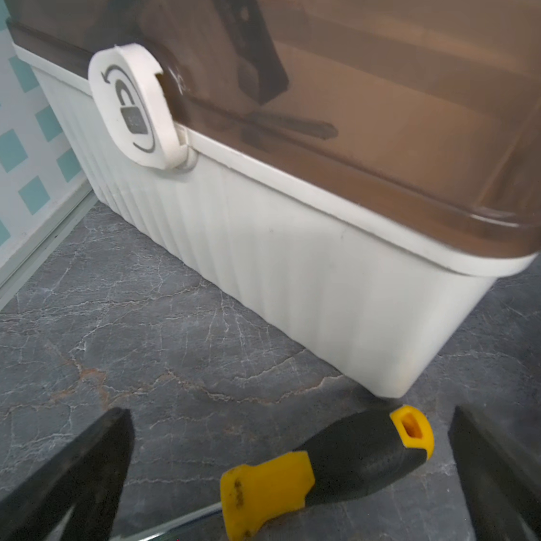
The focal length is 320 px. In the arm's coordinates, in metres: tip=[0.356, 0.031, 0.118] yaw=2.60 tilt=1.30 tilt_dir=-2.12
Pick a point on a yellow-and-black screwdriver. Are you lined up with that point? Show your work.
Yellow-and-black screwdriver: pixel (291, 488)
Spot straight below the gripper: (283, 507)
Error right in the picture ~ 0.003 m
Error up in the picture ~ 0.008 m
Picture right, in the arm's axes = (cos(yaw), sin(yaw)) = (cos(2.60), sin(2.60)) = (-0.857, 0.516)
Picture up, in the arm's axes = (-sin(yaw), cos(yaw)) = (-0.516, -0.857)
Move = error right * picture right + error up * picture up = 0.003 * (-0.857, 0.516) + 0.008 * (-0.516, -0.857) = (-0.007, -0.005) m
Goal = tip + move = (0.356, 0.031) + (-0.007, -0.005) = (0.349, 0.026) m
Length of the move = sqrt((-0.007)**2 + (-0.005)**2) = 0.009 m
Lined up (within 0.02 m)? 0.009 < 0.02, so yes
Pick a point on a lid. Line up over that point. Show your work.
Lid: pixel (421, 87)
Spot straight below the gripper: (283, 507)
Error right in the picture ~ 0.034 m
Error up in the picture ~ 0.059 m
Picture right, in the arm's axes = (cos(yaw), sin(yaw)) = (cos(2.60), sin(2.60)) = (-0.857, 0.516)
Picture up, in the arm's axes = (-sin(yaw), cos(yaw)) = (-0.516, -0.857)
Move = error right * picture right + error up * picture up = 0.034 * (-0.857, 0.516) + 0.059 * (-0.516, -0.857) = (-0.060, -0.033) m
Goal = tip + move = (0.356, 0.031) + (-0.060, -0.033) = (0.296, -0.002) m
Length of the move = sqrt((-0.060)**2 + (-0.033)**2) = 0.068 m
Lined up already (within 0.02 m)? 0.068 >= 0.02, so no
